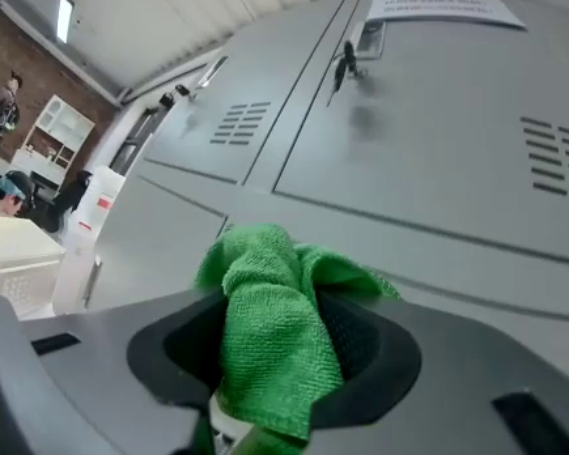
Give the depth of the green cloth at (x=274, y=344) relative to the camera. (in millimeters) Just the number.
83
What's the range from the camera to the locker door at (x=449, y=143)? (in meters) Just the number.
0.103
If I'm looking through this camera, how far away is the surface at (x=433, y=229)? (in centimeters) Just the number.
9.9
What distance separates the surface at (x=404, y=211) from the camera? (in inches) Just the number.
4.3
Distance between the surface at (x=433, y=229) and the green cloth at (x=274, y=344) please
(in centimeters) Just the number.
10.2
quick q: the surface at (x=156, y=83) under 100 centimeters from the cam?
no
